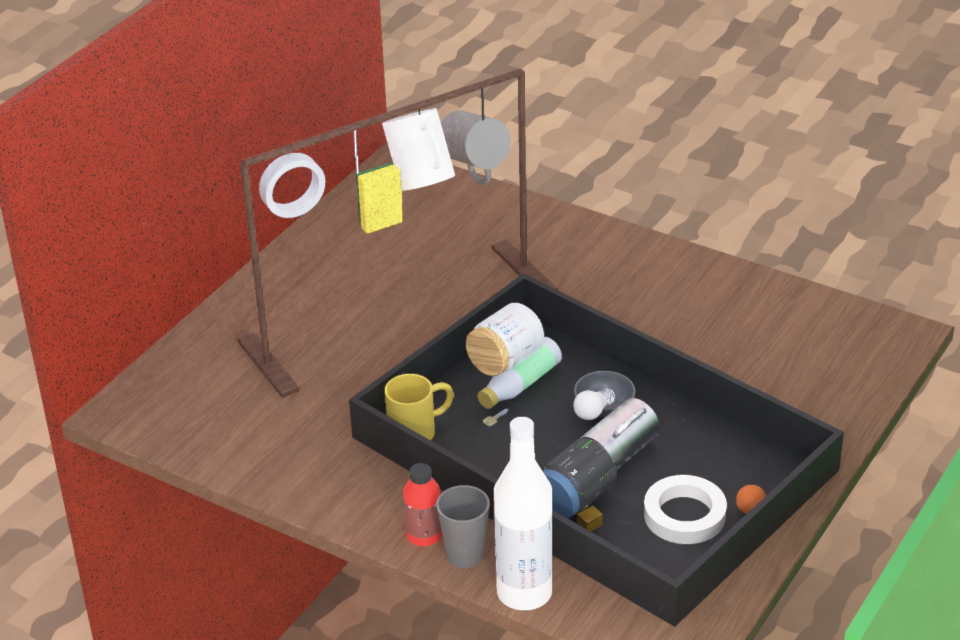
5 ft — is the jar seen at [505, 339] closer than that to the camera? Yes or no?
No.
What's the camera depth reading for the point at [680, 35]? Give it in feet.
18.4
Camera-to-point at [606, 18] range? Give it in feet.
18.7
